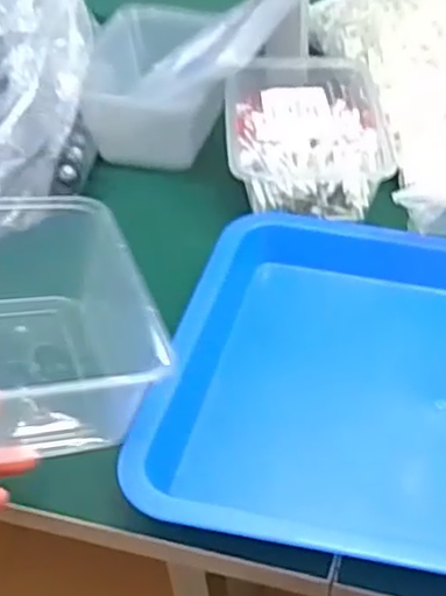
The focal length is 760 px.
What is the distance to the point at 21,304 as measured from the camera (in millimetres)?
499

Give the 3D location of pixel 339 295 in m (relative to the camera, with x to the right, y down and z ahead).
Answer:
(0.084, -0.002, 0.544)

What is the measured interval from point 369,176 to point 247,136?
0.096 metres

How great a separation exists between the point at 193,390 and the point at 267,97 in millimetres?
266

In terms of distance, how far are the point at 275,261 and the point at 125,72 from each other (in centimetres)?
28.2

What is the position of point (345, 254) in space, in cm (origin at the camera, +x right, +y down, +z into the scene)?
(8.9, -3.1, 55.1)

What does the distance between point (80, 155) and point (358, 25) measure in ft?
0.910

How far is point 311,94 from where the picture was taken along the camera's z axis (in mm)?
616

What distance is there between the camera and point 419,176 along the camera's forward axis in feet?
1.985

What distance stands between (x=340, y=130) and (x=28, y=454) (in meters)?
0.332

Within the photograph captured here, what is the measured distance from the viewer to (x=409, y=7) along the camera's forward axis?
69.2 cm

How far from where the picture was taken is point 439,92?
63.6 cm

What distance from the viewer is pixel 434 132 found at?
0.621 meters

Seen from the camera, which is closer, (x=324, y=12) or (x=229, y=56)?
(x=229, y=56)

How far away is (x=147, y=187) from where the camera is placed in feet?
2.219

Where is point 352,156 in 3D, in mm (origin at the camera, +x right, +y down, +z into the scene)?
(98, -104, 575)

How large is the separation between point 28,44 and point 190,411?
0.279 metres

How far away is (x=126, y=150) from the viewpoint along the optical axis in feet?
2.184

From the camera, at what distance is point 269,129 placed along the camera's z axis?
0.587m
